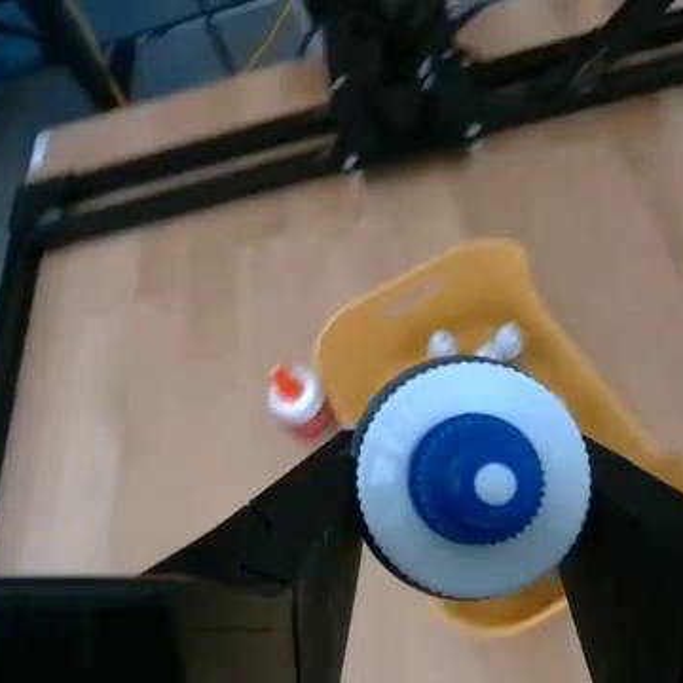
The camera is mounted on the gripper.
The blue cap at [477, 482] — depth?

6.9 centimeters.

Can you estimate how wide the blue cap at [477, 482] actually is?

1.6 centimeters.

